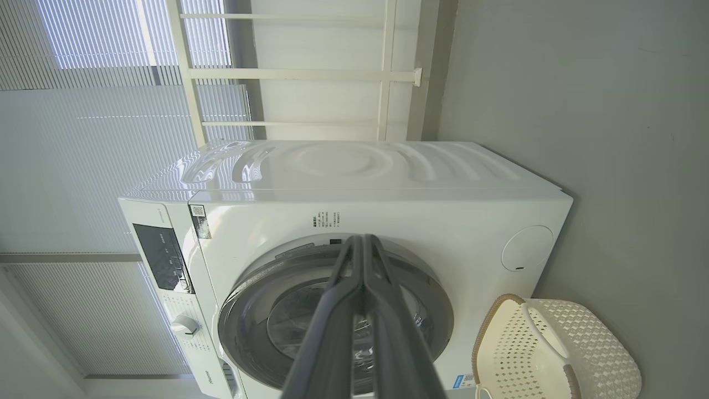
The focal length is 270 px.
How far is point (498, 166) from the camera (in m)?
0.556
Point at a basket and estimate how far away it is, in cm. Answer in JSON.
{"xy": [577, 362], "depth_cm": 35.1}
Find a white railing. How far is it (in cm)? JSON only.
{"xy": [385, 76], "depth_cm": 90.1}
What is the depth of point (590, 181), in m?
0.441
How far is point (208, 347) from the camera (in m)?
0.561
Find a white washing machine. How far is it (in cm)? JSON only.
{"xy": [245, 218], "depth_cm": 43.1}
